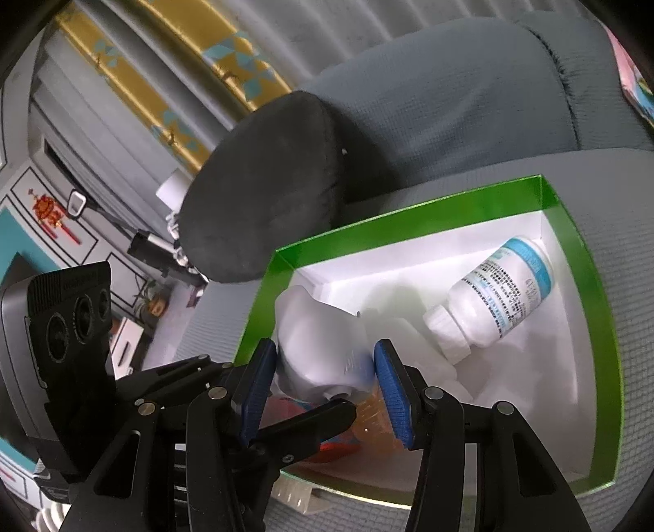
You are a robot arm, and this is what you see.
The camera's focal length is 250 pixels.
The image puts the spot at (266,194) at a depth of 29 centimetres.
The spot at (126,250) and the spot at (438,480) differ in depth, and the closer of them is the spot at (438,480).
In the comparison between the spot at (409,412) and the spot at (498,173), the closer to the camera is the spot at (409,412).
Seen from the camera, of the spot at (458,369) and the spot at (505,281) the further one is the spot at (458,369).
